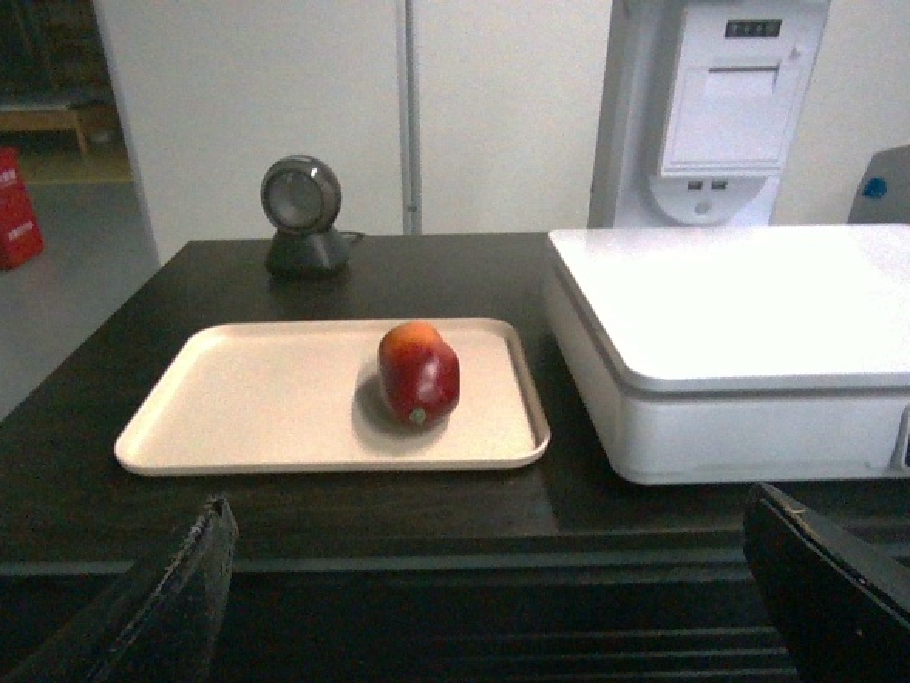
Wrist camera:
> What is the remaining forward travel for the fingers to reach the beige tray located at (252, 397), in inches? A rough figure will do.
14 in
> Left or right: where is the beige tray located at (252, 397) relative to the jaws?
left
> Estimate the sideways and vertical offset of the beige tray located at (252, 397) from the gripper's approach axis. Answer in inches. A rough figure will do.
6 in to the left / 8 in down
